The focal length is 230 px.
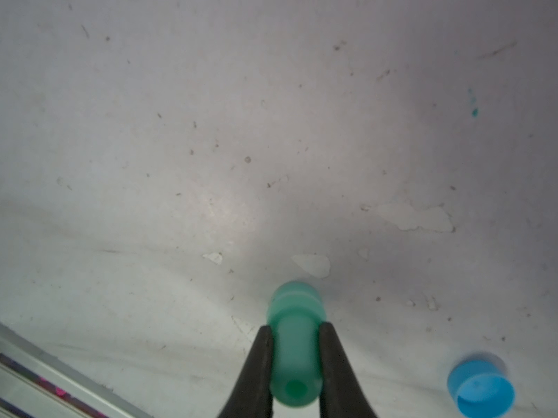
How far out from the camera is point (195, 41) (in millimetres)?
78

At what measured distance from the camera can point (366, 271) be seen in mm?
92

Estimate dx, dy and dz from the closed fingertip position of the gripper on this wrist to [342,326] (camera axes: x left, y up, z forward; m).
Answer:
(-0.021, 0.002, 0.004)

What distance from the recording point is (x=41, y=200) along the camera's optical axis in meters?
0.099

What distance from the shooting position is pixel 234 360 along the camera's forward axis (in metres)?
0.110

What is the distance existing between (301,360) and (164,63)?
4.05 inches

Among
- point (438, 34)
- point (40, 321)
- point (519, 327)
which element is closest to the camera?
point (438, 34)

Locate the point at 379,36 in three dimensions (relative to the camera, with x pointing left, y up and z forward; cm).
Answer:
(-3.2, 5.1, 7.2)

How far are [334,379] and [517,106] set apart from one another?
0.099 m

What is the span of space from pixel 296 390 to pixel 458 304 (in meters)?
0.072

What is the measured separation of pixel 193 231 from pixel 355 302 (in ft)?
0.234

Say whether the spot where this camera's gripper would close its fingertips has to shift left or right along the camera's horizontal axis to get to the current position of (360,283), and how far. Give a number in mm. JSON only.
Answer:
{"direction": "right", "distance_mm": 26}

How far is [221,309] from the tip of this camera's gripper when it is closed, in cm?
3.3

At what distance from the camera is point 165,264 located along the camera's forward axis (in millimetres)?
101

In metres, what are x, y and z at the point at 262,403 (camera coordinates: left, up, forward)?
(0.004, -0.049, 0.064)

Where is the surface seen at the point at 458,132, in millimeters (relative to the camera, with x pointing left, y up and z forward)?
(-62, 25, 76)

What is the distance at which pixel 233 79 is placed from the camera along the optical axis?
8.0cm

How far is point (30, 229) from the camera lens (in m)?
0.103

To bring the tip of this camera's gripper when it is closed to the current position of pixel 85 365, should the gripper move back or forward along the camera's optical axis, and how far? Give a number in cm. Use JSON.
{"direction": "forward", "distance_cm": 2.4}

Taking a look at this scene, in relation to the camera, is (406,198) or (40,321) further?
(40,321)

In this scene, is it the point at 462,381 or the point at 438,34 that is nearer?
the point at 438,34

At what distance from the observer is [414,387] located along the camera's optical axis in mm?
105

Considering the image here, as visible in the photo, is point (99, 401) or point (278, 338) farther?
point (99, 401)

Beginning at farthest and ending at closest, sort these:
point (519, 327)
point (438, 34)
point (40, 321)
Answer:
1. point (40, 321)
2. point (519, 327)
3. point (438, 34)

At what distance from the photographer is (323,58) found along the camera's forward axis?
75mm

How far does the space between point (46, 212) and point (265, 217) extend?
89 mm

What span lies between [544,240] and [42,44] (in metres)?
0.191
